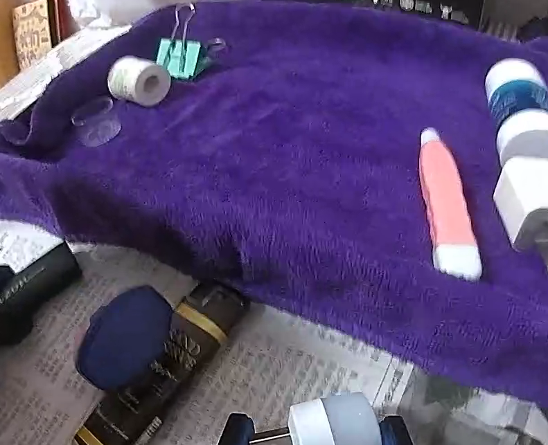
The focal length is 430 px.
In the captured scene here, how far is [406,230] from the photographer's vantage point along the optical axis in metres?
0.16

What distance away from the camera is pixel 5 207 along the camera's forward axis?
0.686 ft

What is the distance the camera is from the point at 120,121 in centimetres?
25.4

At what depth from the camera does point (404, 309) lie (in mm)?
116

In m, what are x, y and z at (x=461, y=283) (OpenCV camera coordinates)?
(0.051, 0.015, 0.107)

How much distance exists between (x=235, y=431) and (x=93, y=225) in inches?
4.59

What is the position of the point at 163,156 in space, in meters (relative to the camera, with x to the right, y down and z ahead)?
(-0.058, -0.036, 0.219)

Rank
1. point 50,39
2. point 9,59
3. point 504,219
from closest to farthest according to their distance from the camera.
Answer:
point 504,219 → point 50,39 → point 9,59

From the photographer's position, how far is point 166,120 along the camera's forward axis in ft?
0.80

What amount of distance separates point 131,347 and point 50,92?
205 millimetres

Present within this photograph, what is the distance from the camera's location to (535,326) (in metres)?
0.10

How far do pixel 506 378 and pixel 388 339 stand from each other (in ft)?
0.13

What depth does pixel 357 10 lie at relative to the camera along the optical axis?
263mm

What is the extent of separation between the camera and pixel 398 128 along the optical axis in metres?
0.21

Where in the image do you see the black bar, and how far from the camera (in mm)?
(37, 280), 166 mm

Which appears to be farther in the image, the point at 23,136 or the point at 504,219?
the point at 23,136

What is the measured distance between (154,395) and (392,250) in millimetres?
101

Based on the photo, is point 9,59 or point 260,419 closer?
point 260,419

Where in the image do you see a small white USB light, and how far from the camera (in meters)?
(332,436), 0.095 meters
